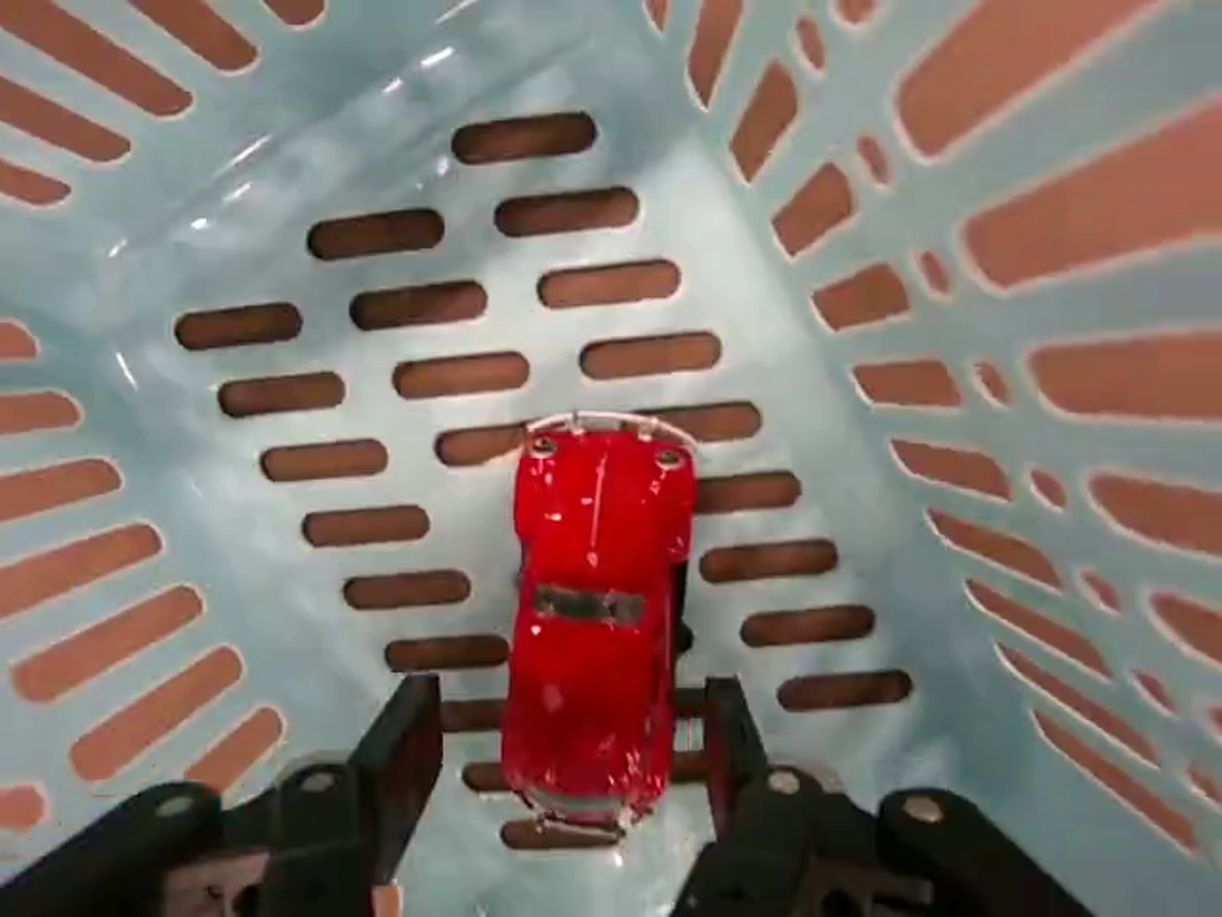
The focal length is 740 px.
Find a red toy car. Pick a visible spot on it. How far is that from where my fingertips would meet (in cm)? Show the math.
Where the fingertips would meet: pixel (575, 709), depth: about 15.6 cm
Red toy car: pixel (594, 623), depth: about 16.7 cm
Forward = object depth - fingertip depth = 16.7 - 15.6 = 1.1 cm
Right of the fingertips: about 0.4 cm
Down from the fingertips: about -1.6 cm
Straight-line distance = sqrt(forward^2 + right^2 + down^2) = sqrt(1.1^2 + 0.4^2 + (-1.6)^2) = 2.0 cm
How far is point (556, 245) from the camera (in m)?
0.195
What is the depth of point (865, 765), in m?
0.210
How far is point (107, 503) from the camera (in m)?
0.183
